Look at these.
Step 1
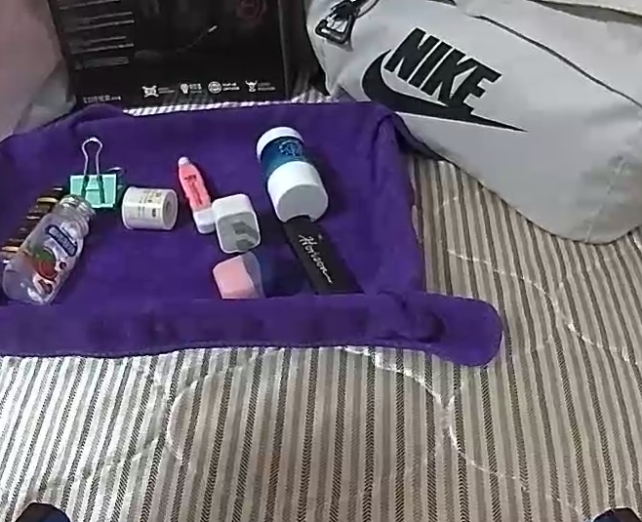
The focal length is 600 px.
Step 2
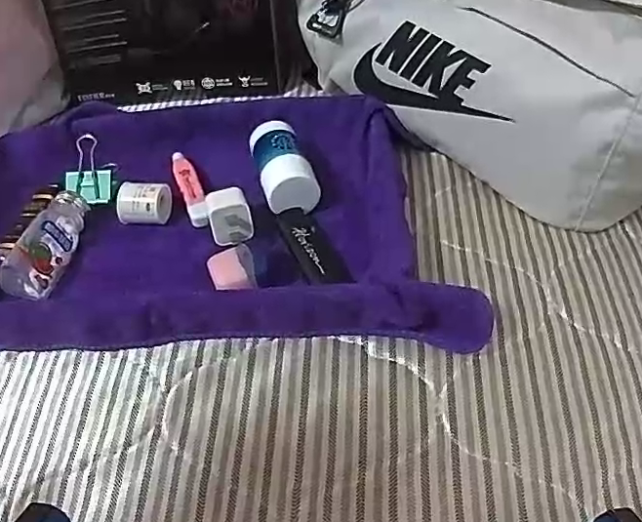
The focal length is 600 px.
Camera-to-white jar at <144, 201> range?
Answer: Roughly 15.7 in.
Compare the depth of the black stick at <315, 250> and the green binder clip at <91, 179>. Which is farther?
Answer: The more distant is the green binder clip.
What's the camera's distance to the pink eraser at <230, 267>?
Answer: Roughly 14.1 in.
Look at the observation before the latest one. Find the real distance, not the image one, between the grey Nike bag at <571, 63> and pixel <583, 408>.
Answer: 8.0 in
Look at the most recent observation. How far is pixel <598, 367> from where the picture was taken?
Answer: The depth is 12.5 in.
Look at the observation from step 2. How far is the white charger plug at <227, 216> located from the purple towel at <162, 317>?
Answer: About 3.3 in, straight-line.
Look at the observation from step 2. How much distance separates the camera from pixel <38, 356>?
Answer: It's 13.7 in away.
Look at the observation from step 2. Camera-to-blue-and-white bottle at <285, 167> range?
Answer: That's 15.6 in.
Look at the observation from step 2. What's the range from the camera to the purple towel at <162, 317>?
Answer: About 13.0 in.
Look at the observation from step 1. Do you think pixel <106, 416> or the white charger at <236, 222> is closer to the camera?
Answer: Pixel <106, 416>, I think.
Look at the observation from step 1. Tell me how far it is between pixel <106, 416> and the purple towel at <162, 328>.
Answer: They're about 2.3 in apart.
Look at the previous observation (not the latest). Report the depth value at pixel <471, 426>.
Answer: Around 11.8 in.
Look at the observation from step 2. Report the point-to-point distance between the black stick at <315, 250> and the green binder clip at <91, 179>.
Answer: I get 7.6 in.
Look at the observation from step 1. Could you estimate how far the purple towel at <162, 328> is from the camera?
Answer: That's 12.9 in.
